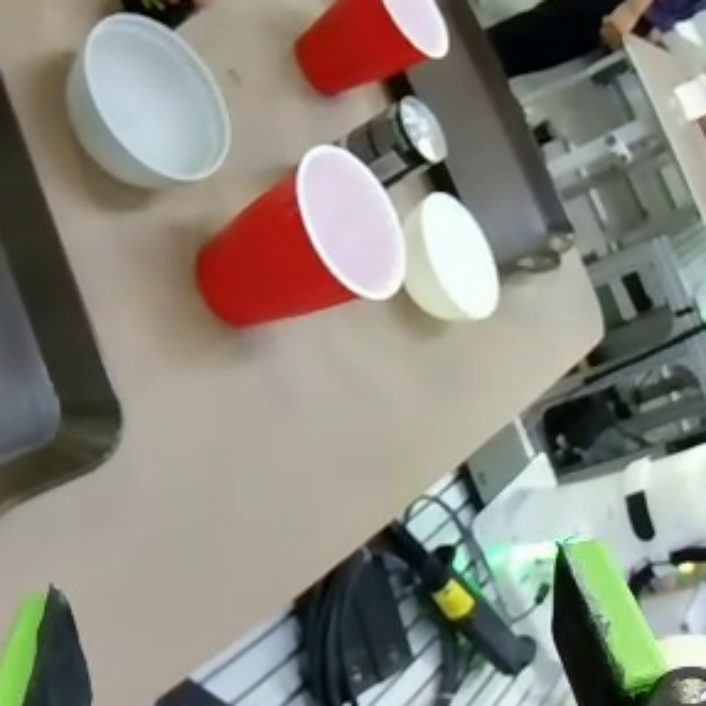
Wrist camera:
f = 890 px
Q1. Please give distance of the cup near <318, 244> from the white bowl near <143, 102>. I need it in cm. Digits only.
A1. 16.0

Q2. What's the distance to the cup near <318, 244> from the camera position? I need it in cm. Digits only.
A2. 49.8

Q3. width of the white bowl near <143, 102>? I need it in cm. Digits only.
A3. 11.1

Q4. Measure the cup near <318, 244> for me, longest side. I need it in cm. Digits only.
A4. 12.5

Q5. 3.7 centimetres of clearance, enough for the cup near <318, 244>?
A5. No.

